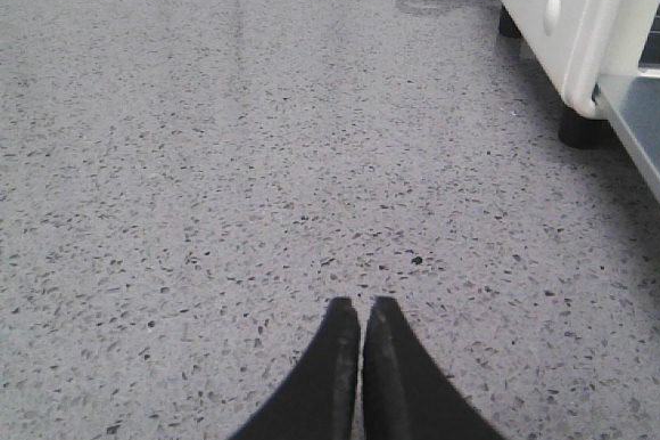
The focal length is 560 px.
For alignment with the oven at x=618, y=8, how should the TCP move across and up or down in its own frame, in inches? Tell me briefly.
Go 3.8 in right and 2.3 in up.
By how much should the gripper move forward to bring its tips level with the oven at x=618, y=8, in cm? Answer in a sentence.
Ignoring sideways offset, the oven at x=618, y=8 is ahead of the fingertips along the tool axis by 12.1 cm.
